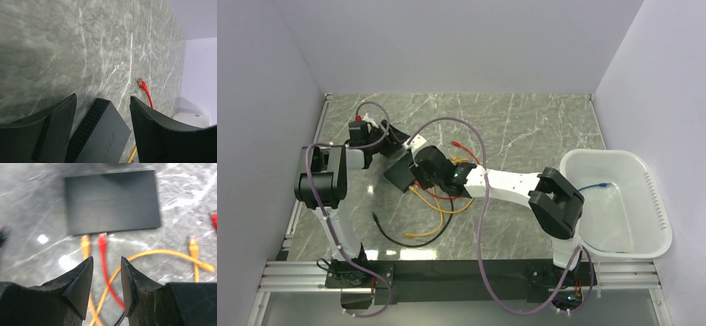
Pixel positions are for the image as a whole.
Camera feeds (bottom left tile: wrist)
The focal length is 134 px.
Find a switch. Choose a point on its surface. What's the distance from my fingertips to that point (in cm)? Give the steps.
Where the fingertips would meet: at (106, 260), depth ~ 14.9 cm
Switch: at (112, 202), depth ~ 22.4 cm
Forward = object depth - fingertip depth = 22.4 - 14.9 = 7.5 cm
Right of the fingertips ~ 0.7 cm
Down from the fingertips ~ -8.8 cm
Distance = sqrt(forward**2 + right**2 + down**2) = sqrt(7.5**2 + 0.7**2 + (-8.8)**2) = 11.6 cm
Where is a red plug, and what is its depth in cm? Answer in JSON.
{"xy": [102, 238], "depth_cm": 22.8}
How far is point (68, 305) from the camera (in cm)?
6.9
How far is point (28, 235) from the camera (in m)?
0.244
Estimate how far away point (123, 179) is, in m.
0.226
